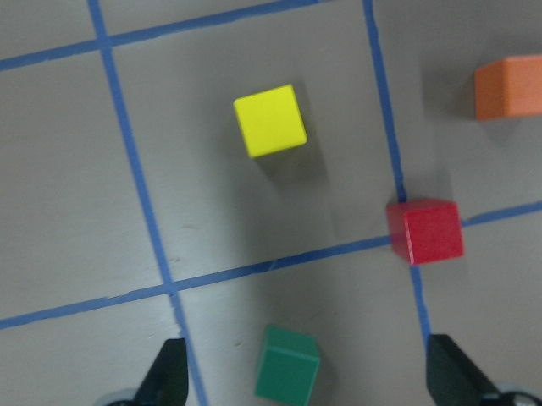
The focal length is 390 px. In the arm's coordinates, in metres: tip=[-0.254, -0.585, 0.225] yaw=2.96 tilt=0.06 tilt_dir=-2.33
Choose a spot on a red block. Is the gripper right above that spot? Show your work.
Red block: pixel (424, 226)
Going straight down, the gripper lands at: (280, 248)
Error right in the image ≈ 0.124 m
Error up in the image ≈ 0.025 m
Image right, in the arm's axes = (cos(yaw), sin(yaw)) = (cos(2.96), sin(2.96)) = (-0.984, 0.181)
Image up, in the arm's axes = (-sin(yaw), cos(yaw)) = (-0.181, -0.984)
Move = error right × image right + error up × image up = 0.124 × (-0.984, 0.181) + 0.025 × (-0.181, -0.984) = (-0.127, -0.002) m
New position = tip + move = (-0.254, -0.585) + (-0.127, -0.002) = (-0.381, -0.587) m
Distance to move = √((-0.127)² + (-0.002)²) = 0.127 m
Lined up (within 0.02 m)? 0.127 ≥ 0.02, so no
